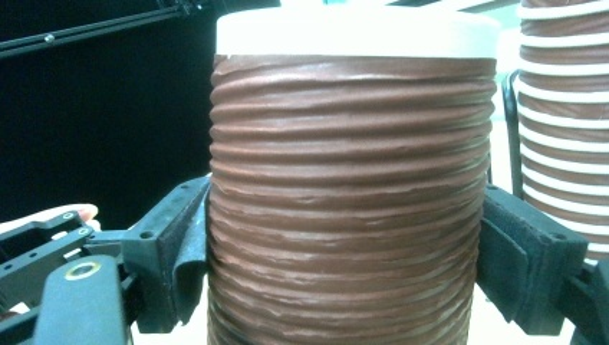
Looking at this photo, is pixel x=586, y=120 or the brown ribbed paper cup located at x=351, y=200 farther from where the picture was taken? pixel x=586, y=120
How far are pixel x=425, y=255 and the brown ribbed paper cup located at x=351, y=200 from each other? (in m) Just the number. 0.021
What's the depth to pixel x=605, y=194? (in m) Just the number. 0.173
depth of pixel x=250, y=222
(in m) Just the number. 0.063
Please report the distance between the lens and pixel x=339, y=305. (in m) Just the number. 0.060
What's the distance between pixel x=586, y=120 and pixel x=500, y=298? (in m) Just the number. 0.143
